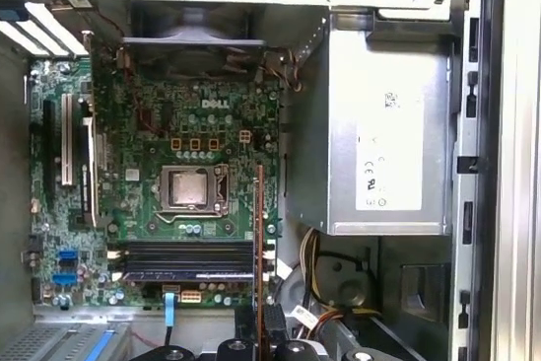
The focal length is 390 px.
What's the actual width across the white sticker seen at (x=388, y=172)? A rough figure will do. The width across the white sticker seen at (x=388, y=172) works out to 4cm.
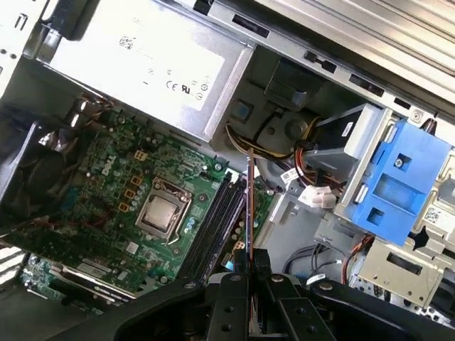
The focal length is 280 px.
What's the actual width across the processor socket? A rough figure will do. The width across the processor socket works out to 5cm.
